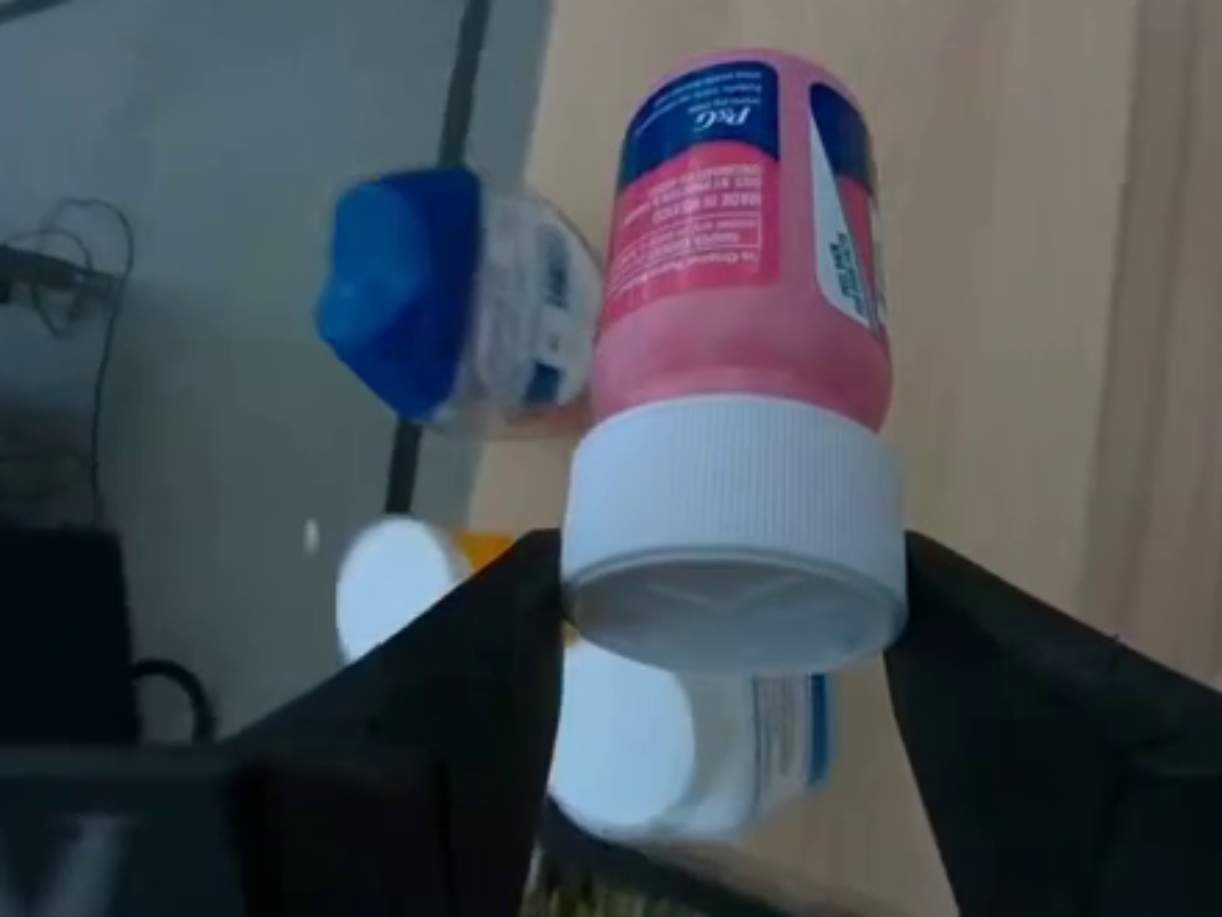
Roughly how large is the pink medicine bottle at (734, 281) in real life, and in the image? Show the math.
Physical size ≈ 7.7 cm
Edge pixels: (734, 54), (734, 671)
Apparent size = 671 − 54 = 617 px
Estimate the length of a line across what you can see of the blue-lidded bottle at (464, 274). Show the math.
Physical size ≈ 6.7 cm
Edge pixels: (437, 427), (481, 180)
Apparent size = √((481 − 437)² + (427 − 180)²) = 251 px
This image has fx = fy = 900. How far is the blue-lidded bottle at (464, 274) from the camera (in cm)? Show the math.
Depth = focal length × physical size ÷ apparent size = 900 × 6.7 ÷ 251 = 24.0 cm
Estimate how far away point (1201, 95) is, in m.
0.345
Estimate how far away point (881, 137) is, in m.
0.253
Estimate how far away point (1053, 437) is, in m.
0.220
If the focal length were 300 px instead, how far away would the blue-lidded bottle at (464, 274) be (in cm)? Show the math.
Depth = focal length × physical size ÷ apparent size = 300 × 6.7 ÷ 251 = 8.0 cm
